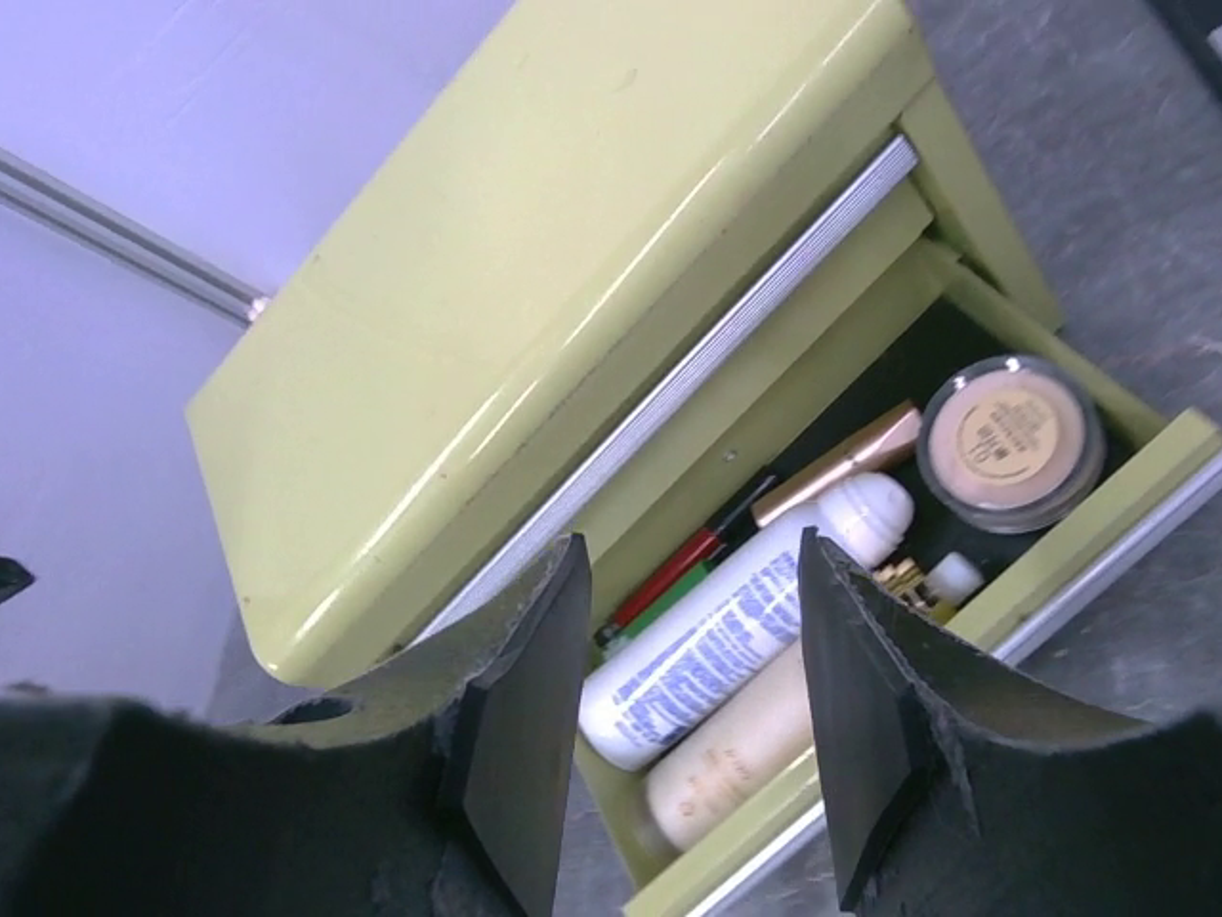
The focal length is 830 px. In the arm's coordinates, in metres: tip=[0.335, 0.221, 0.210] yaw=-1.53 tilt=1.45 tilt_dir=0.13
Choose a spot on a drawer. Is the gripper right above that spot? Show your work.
Drawer: pixel (833, 306)
Where the gripper would land: (1023, 743)
Gap right in the picture ~ -0.012 m
Gap up in the picture ~ 0.138 m
Picture right, in the arm's axes = (cos(yaw), sin(yaw)) = (cos(-1.53), sin(-1.53)) = (0.041, -0.999)
Picture up, in the arm's axes = (-sin(yaw), cos(yaw)) = (0.999, 0.041)
Move = gap right * picture right + gap up * picture up = -0.012 * (0.041, -0.999) + 0.138 * (0.999, 0.041) = (0.137, 0.018) m
Target = tip + move = (0.335, 0.221) + (0.137, 0.018) = (0.472, 0.239) m
Length of the move = sqrt(0.137**2 + 0.018**2) = 0.138 m
Lined up (within 0.02 m)? 0.138 >= 0.02, so no
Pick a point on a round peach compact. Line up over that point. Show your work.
Round peach compact: pixel (1012, 434)
Where the gripper would land: (1023, 743)
Gap right in the picture ~ 0.028 m
Gap up in the picture ~ 0.095 m
Picture right, in the arm's axes = (cos(yaw), sin(yaw)) = (cos(-1.53), sin(-1.53)) = (0.041, -0.999)
Picture up, in the arm's axes = (-sin(yaw), cos(yaw)) = (0.999, 0.041)
Move = gap right * picture right + gap up * picture up = 0.028 * (0.041, -0.999) + 0.095 * (0.999, 0.041) = (0.096, -0.024) m
Target = tip + move = (0.335, 0.221) + (0.096, -0.024) = (0.431, 0.197) m
Length of the move = sqrt(0.096**2 + (-0.024)**2) = 0.099 m
Lined up to begin with (within 0.02 m)? 0.099 >= 0.02, so no
